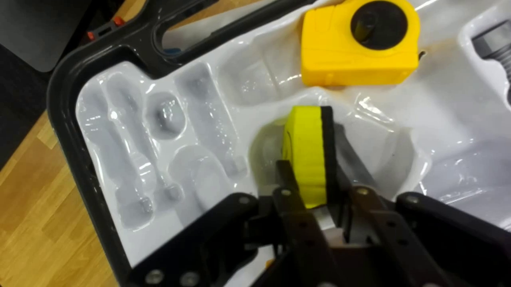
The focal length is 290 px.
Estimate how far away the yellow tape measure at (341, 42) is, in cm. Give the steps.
True size ≈ 6.1 cm
Edge pixels: (301, 43), (417, 42)
Apparent size = √((417 − 301)² + (43 − 42)²) = 116 px
Depth = focal length × true size ÷ apparent size = 290 × 6.1 ÷ 116 = 15.2 cm
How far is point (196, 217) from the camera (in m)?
0.178
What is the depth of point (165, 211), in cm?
18.0
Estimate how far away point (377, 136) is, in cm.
17.1
